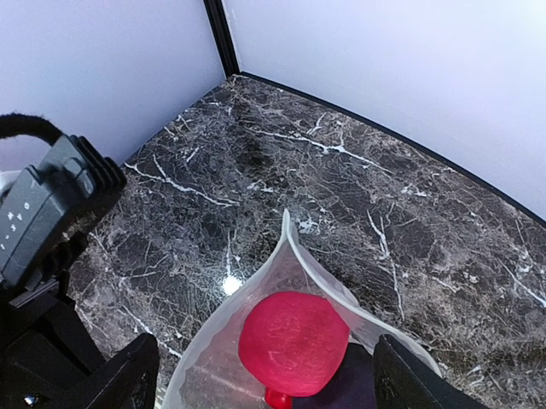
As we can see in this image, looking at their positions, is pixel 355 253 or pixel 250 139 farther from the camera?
pixel 250 139

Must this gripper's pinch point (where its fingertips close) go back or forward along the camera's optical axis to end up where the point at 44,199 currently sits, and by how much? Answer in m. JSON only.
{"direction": "back", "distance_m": 0.029}

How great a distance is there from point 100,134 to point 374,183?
0.55 meters

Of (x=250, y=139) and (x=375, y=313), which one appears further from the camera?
(x=250, y=139)

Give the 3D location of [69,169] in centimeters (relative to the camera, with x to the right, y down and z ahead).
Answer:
(-5.5, -1.0, 6.9)

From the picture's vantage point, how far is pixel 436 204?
0.41 metres

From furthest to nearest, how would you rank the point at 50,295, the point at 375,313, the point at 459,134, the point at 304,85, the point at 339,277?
the point at 304,85
the point at 459,134
the point at 339,277
the point at 375,313
the point at 50,295

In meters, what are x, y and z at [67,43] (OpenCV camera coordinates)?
(-0.362, -0.298, 0.394)

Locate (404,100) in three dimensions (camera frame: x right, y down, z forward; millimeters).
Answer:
(248, -185, 456)

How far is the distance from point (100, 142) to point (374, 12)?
0.58 metres

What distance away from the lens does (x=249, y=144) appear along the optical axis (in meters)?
0.54

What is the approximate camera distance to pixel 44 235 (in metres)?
0.07

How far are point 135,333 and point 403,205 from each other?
44.7 centimetres

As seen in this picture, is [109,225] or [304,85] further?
[304,85]

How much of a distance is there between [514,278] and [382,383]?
0.41 meters

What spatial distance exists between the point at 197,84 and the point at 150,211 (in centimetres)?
37.5

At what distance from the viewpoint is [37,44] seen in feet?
1.15

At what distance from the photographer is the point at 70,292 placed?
421 millimetres

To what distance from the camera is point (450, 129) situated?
425mm

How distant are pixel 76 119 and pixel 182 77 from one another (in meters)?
0.28

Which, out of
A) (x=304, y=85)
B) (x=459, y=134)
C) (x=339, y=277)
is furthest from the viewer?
(x=304, y=85)

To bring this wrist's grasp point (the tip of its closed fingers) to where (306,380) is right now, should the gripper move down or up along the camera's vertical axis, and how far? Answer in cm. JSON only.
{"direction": "down", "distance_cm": 5.7}

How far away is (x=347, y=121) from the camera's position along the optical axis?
531 millimetres

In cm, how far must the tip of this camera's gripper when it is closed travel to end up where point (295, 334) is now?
8.2

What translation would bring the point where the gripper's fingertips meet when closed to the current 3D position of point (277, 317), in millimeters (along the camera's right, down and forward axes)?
(8, 19, 82)

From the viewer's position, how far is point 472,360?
27.7 centimetres

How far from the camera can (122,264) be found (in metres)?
0.44
